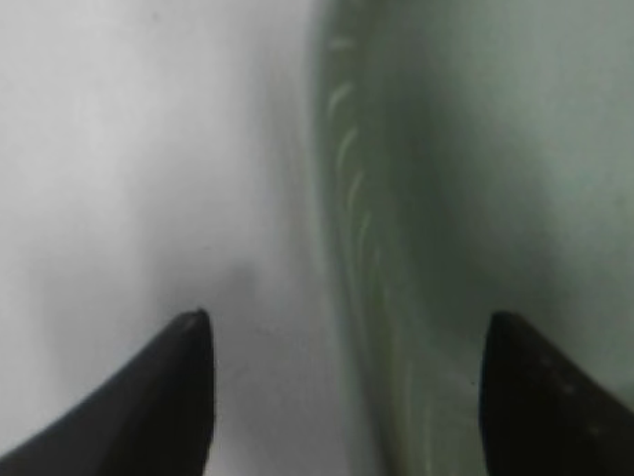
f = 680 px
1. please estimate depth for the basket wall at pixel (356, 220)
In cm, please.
15.9
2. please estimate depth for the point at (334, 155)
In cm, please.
15.3
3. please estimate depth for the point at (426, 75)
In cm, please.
14.9
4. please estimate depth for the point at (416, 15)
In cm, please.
14.5
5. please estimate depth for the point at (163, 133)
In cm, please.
14.7
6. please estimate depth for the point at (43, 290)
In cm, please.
15.4
